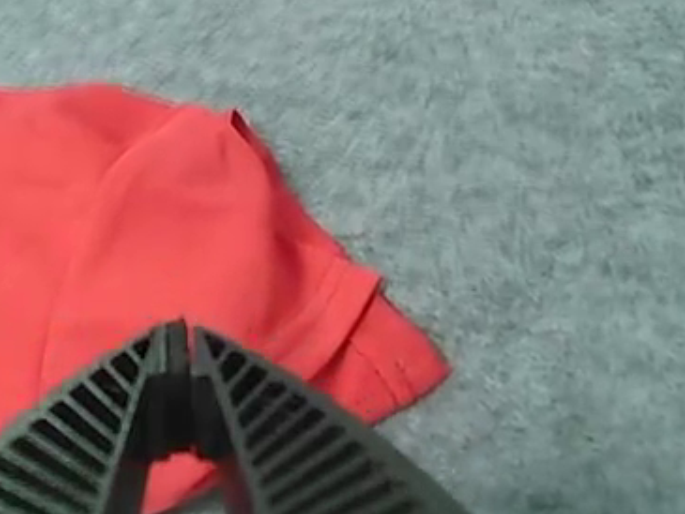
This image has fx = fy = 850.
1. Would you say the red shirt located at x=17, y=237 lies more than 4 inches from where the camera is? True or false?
true
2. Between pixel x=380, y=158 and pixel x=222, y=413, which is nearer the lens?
Looking at pixel x=222, y=413 and pixel x=380, y=158, what sits nearer the lens is pixel x=222, y=413.
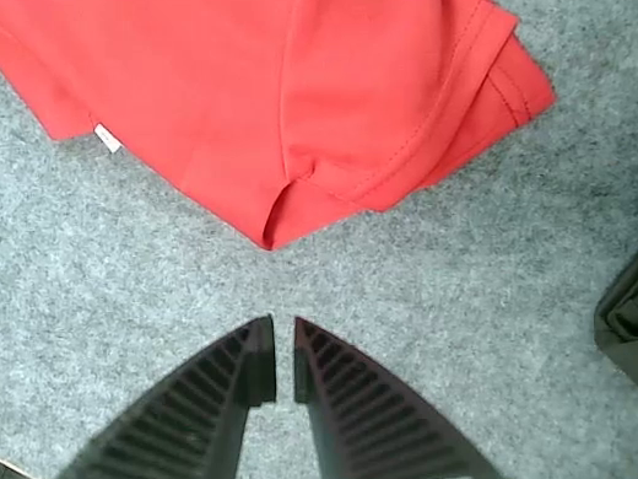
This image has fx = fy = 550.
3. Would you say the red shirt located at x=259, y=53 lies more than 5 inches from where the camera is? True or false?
true
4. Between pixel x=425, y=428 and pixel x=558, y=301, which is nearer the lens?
Looking at pixel x=558, y=301 and pixel x=425, y=428, what sits nearer the lens is pixel x=425, y=428.
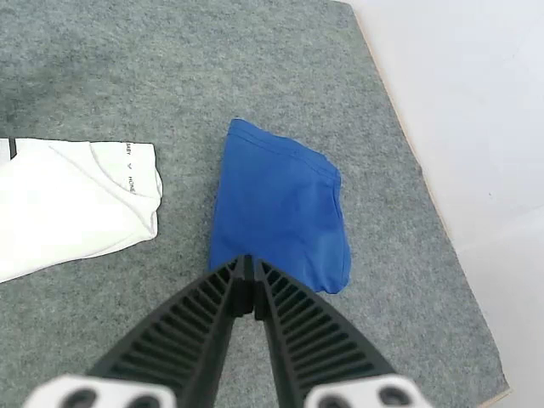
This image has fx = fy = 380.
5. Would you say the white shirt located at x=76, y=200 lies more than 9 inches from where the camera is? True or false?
true
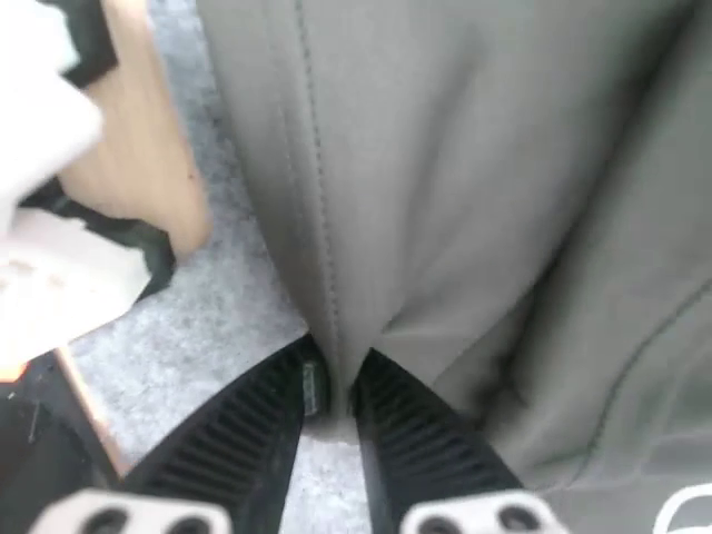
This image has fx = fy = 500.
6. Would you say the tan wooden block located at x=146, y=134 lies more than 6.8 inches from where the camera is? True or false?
false
